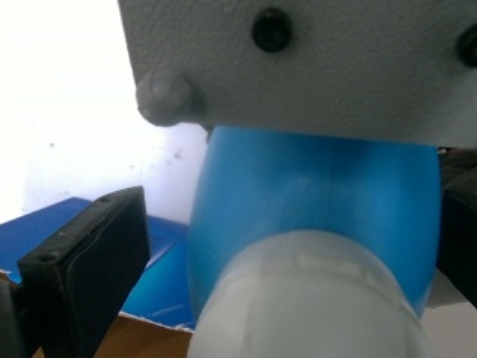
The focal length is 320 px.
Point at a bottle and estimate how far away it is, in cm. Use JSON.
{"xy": [316, 225], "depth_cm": 7.0}
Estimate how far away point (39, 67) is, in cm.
36.1
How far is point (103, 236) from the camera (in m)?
0.07
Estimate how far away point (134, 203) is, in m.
0.09
